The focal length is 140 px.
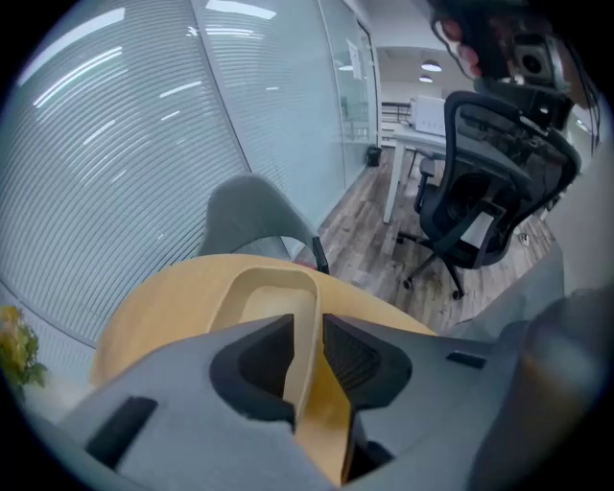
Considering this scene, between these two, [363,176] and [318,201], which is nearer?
[318,201]

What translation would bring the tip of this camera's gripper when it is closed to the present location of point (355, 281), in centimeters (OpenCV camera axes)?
(31.3, 19.4, 80.4)

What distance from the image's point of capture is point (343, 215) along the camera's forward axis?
1.336m

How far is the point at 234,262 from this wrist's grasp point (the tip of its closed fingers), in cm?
21.0

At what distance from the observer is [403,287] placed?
81.3 centimetres

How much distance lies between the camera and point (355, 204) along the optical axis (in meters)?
1.406

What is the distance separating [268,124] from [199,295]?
0.771 metres

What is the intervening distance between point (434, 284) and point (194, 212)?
1.371 meters

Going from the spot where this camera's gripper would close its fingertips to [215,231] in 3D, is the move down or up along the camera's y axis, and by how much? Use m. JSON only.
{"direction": "up", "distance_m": 0.106}

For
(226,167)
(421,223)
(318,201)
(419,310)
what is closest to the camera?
(226,167)

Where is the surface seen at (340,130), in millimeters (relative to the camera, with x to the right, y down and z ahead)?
(300, -1029, 1097)

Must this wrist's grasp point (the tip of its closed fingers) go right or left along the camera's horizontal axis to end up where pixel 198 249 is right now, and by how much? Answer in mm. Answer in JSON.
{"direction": "left", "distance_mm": 455}

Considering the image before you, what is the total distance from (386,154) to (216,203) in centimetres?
281.8

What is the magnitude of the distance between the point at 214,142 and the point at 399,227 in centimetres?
137.3

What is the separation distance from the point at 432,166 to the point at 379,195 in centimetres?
90.1

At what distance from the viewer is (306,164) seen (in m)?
0.913

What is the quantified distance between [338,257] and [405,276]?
49.1 cm

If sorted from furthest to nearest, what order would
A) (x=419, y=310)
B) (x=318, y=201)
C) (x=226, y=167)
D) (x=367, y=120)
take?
(x=367, y=120), (x=318, y=201), (x=419, y=310), (x=226, y=167)

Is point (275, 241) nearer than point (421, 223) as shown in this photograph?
No

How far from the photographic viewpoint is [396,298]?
781 millimetres

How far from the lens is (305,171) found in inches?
36.56

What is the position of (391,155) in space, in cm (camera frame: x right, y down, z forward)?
(149.9, -156.4, 210.6)

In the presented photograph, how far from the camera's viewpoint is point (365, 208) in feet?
4.423

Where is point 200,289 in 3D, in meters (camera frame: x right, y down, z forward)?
(-0.193, 0.082, 0.223)

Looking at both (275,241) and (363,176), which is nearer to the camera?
(275,241)

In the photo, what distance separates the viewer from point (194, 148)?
38.7 cm

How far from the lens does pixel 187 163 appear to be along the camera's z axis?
1.284 feet
